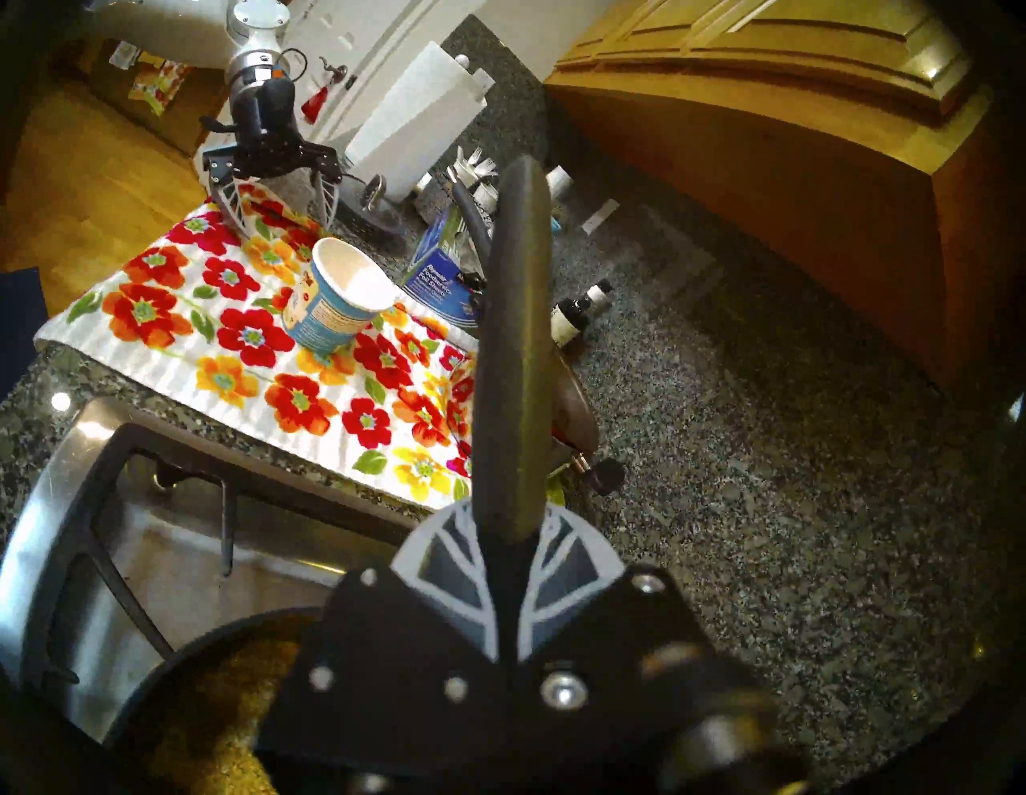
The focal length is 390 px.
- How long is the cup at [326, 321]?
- Roughly 4.5 inches at its longest.
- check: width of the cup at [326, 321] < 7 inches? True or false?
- true
